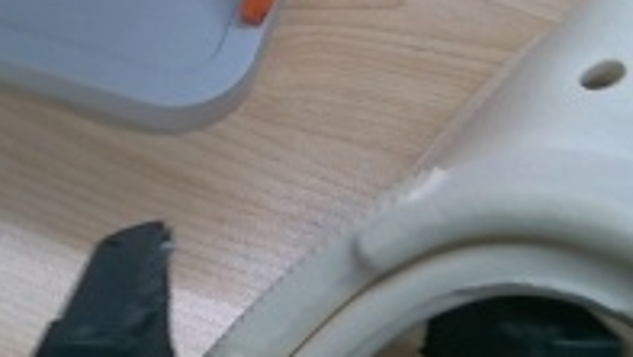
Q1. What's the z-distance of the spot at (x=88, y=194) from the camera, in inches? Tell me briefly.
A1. Its depth is about 6.8 inches.

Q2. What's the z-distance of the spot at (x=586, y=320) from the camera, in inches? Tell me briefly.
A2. Its depth is about 3.1 inches.

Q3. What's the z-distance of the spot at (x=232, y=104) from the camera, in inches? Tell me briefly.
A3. Its depth is about 7.3 inches.

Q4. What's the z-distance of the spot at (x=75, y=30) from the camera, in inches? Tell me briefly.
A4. Its depth is about 7.3 inches.

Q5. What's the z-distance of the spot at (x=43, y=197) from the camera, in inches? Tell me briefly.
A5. Its depth is about 6.7 inches.

